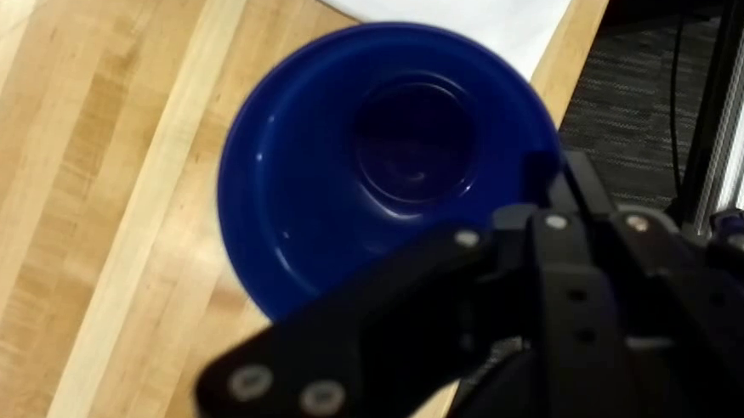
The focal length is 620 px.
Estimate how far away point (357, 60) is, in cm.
19.3
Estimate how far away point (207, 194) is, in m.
0.466
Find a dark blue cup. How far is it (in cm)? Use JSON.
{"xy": [392, 124], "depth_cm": 21.1}
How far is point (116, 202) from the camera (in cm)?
45.8
